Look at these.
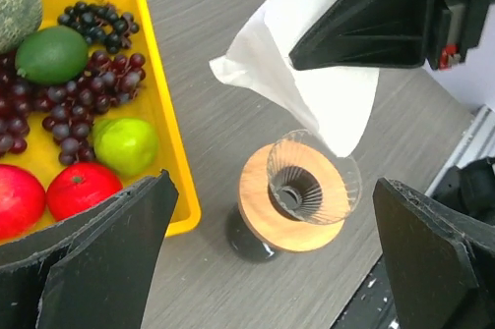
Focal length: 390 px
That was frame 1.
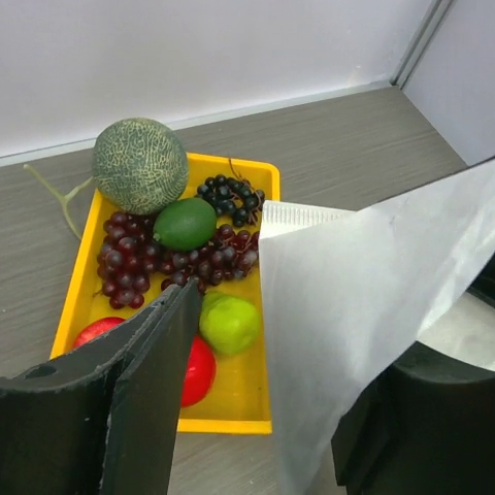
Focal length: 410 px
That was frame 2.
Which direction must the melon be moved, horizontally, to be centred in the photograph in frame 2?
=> Right.
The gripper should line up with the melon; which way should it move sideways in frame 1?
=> Left.
